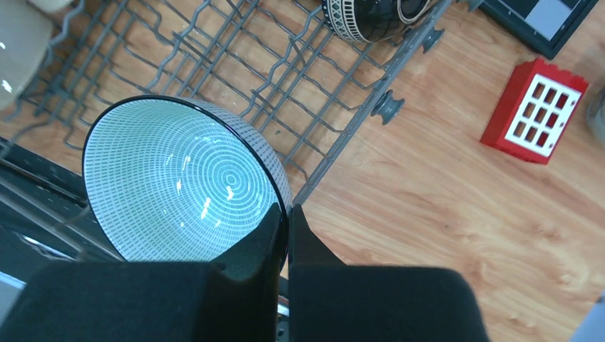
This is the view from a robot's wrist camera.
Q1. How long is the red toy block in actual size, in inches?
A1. 4.0 in

